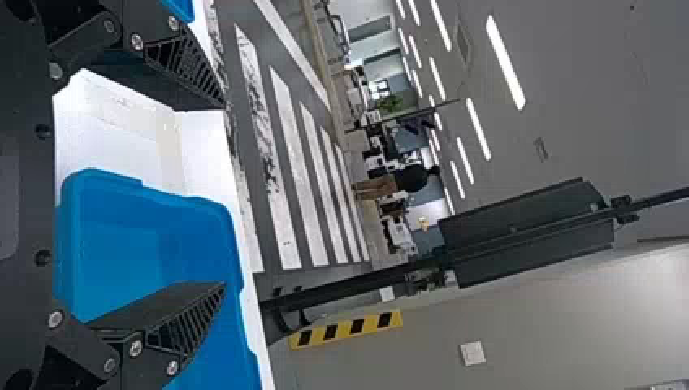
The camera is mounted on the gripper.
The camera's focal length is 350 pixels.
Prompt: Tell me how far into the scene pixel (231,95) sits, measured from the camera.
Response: 2.67 meters

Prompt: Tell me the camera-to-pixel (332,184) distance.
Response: 5.21 meters

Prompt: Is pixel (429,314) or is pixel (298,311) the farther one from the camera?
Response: pixel (298,311)

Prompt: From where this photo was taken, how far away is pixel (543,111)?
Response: 3.88 meters

